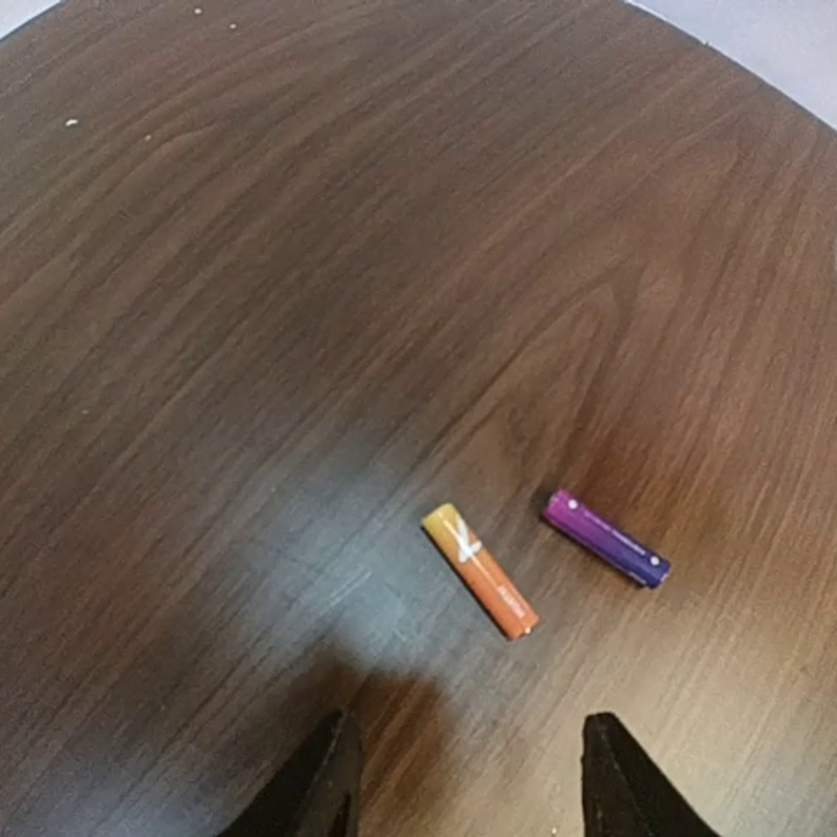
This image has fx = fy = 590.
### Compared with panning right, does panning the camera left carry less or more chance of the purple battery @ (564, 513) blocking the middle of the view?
Less

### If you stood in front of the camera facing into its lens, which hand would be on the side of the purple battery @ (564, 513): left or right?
Left

